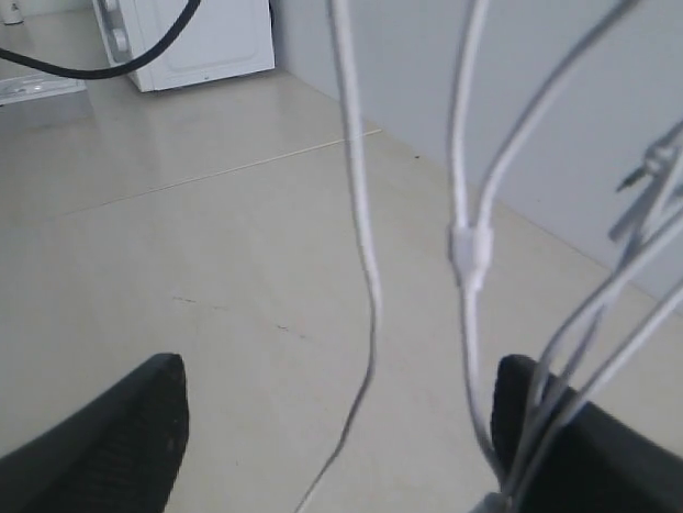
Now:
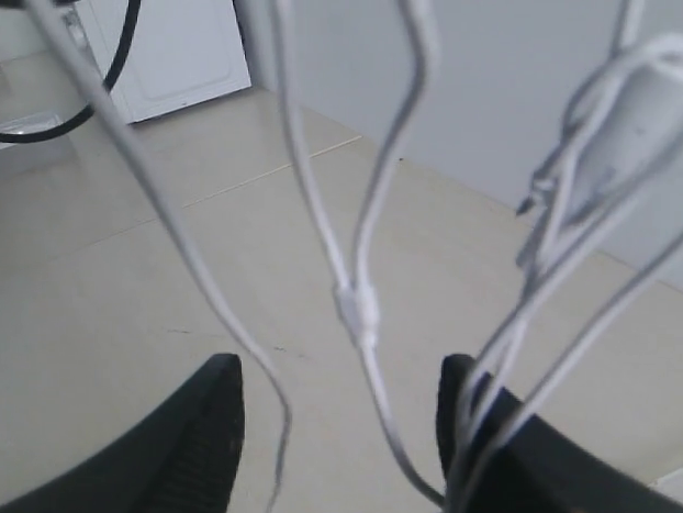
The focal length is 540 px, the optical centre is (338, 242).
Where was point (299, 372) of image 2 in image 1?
[299, 353]
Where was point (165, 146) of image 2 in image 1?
[183, 118]
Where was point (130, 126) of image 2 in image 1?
[150, 94]
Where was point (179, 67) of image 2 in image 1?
[205, 41]
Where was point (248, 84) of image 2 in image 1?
[272, 66]
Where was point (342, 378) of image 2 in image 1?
[341, 363]
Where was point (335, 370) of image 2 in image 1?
[335, 355]
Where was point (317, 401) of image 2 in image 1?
[315, 382]
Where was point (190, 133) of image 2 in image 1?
[209, 108]
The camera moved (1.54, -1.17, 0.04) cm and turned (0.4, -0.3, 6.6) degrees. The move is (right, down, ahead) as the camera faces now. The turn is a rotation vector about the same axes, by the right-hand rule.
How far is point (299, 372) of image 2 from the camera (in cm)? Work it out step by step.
In image 1: (299, 353)
Lens distortion: small
Without the rotation = (299, 353) rotated by (-0.4, 0.3, -6.6) degrees = (315, 360)
Parallax in x = 315 − 299 = 16 px
Pixels from centre = 315 − 338 = -23 px
Depth = (focal length × move right − pixels from centre × move ahead) / parallax = (540 × 1.54 − (-23) × 0.04) / 16 = (831.6 − (-0.92)) / 16 = 832.52 / 16 = 52.0 cm
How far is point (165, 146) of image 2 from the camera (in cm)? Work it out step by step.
In image 1: (183, 118)
Lens distortion: small
Without the rotation = (183, 118) rotated by (-0.4, 0.3, -6.6) degrees = (173, 141)
Parallax in x = 173 − 165 = 8 px, too small to triangulate
Estimated depth ≈ 104.1 cm
